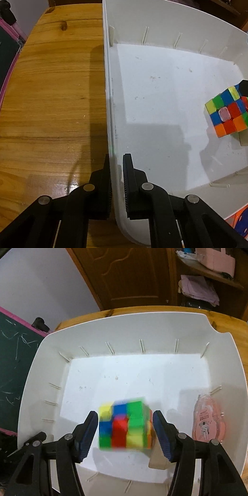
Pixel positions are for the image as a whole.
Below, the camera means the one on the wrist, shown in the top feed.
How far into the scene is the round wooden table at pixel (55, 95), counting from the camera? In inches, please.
Approximately 6.6 in.

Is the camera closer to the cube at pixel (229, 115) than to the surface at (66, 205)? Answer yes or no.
No.

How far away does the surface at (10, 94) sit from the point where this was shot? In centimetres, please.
15.9 cm from the camera.

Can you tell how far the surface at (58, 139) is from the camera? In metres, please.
0.152 m from the camera.

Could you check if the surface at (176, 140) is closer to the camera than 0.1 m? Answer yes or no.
No.

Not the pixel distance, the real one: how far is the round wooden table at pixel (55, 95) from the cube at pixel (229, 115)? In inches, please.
That's roughly 8.9 in.

